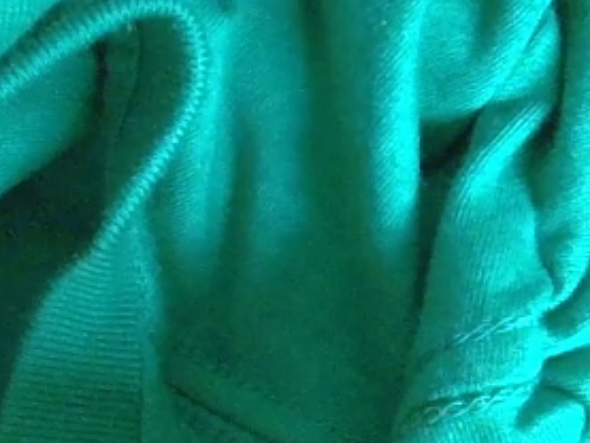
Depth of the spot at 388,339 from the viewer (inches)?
5.2in

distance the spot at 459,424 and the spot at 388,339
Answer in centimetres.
1.9cm

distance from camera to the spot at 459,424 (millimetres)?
118mm

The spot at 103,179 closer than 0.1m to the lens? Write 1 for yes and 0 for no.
0

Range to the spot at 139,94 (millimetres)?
129mm

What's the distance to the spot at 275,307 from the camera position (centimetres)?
13.5cm

